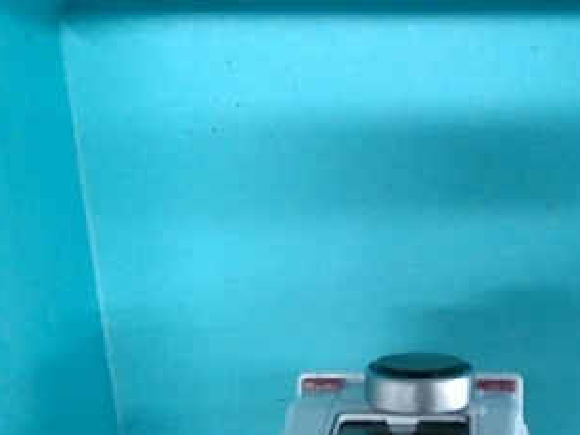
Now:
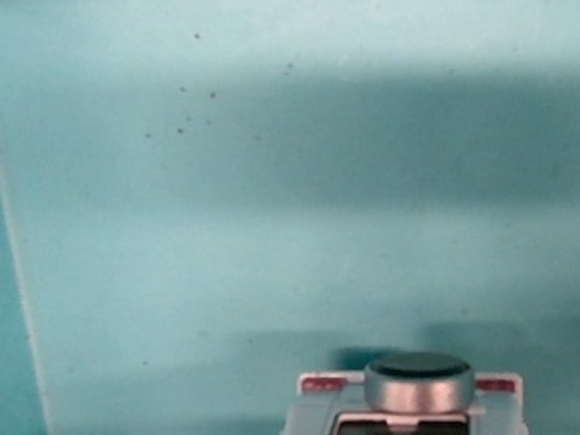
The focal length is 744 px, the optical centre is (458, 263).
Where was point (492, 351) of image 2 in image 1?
[444, 295]
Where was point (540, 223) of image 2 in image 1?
[478, 197]
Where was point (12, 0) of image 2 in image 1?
[95, 37]
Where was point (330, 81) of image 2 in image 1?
[323, 94]
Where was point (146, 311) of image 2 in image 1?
[185, 264]
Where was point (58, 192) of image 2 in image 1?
[123, 175]
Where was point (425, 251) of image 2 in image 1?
[393, 219]
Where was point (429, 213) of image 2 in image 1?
[396, 190]
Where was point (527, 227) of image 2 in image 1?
[468, 200]
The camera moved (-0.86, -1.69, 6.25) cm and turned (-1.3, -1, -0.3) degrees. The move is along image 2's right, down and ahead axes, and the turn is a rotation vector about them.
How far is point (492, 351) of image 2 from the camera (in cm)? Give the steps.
In image 1: (444, 295)
Lens distortion: small
Without the rotation = (444, 295) rotated by (1.3, 1, 0.3) degrees = (457, 278)
Shift in y = 278 - 351 = -73 px
Pixels from centre = 278 - 263 = 15 px
Depth = (focal length * move down - pixels from centre * move ahead) / shift = (744 * (-1.69) - 15 * 6.25) / (-73) = (-1257.36 - 93.75) / (-73) = -1351.11 / (-73) = 18.5 cm
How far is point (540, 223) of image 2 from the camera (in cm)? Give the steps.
In image 1: (478, 197)
Lens distortion: small
Without the rotation = (478, 197) rotated by (1.3, 1, 0.3) degrees = (491, 180)
Shift in x = 491 - 540 = -49 px
Pixels from centre = 491 - 458 = 33 px
Depth = (focal length * move right - pixels from centre * move ahead) / shift = (744 * (-0.86) - 33 * 6.25) / (-49) = (-639.84 - 206.25) / (-49) = -846.09 / (-49) = 17.3 cm
